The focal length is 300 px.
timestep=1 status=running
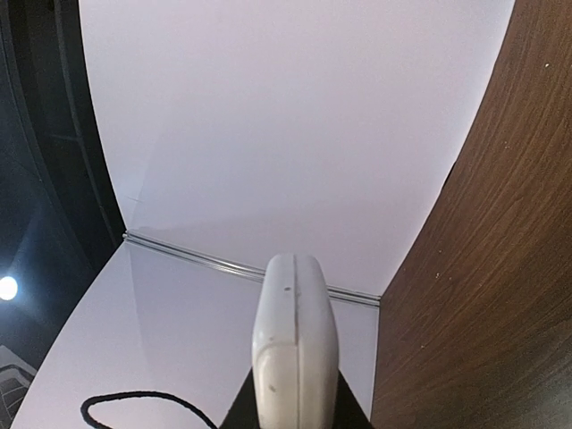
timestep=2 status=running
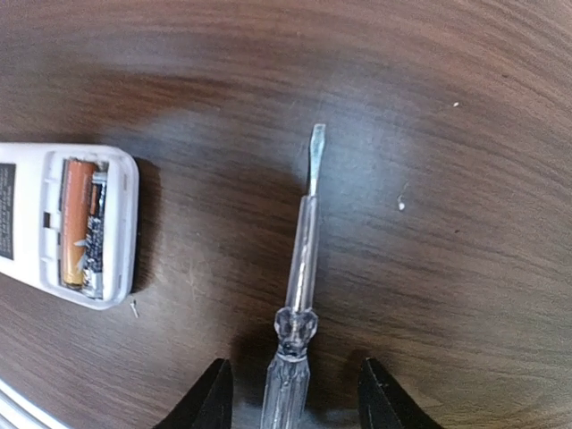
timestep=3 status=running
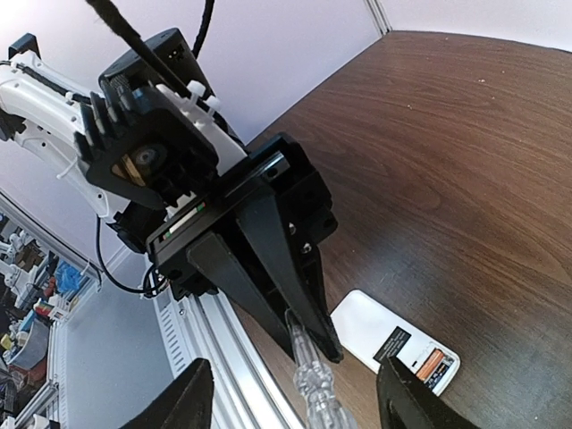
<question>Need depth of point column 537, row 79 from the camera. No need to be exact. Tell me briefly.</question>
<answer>About 13 inches from the camera.</answer>
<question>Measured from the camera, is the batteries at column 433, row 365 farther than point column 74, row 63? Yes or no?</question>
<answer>no</answer>
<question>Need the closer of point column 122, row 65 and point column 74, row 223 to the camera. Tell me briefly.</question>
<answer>Should be point column 122, row 65.</answer>
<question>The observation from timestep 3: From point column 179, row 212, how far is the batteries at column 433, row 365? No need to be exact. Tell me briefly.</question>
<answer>Looks like 9 inches.</answer>
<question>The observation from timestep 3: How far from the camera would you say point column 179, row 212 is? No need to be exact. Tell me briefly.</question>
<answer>Roughly 6 inches.</answer>
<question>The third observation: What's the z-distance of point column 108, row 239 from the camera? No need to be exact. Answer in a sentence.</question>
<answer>I'd estimate 25 inches.</answer>
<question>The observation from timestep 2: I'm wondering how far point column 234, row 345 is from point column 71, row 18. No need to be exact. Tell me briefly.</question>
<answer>6 inches or so.</answer>
